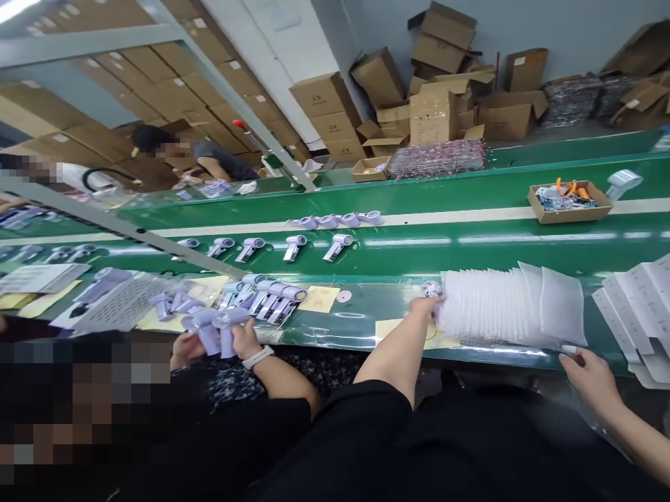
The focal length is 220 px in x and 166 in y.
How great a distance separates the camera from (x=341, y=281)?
81.6cm

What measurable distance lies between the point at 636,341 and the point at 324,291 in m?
0.803

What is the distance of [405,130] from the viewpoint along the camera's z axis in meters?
2.656

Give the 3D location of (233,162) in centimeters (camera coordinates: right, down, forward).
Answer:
(-74.5, -92.3, 207.5)

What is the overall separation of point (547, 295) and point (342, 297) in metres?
0.589

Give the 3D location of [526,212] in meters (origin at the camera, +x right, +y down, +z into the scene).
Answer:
(0.713, -0.197, 0.656)

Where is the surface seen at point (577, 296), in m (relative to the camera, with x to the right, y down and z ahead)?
(0.616, 0.162, 0.406)

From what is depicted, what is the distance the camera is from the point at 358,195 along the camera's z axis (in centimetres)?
124.0

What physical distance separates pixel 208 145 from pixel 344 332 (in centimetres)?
219.2

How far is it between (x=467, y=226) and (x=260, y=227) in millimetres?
931

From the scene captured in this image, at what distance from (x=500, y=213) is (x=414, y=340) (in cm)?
70.9

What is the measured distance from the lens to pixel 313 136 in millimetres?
3137

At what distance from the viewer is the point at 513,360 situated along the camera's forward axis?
0.418m

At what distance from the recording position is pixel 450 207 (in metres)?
1.160

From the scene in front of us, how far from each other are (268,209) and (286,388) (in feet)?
5.009

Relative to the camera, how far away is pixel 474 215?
731mm

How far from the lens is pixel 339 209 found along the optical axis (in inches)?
56.32

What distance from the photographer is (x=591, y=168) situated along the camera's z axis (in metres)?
0.735
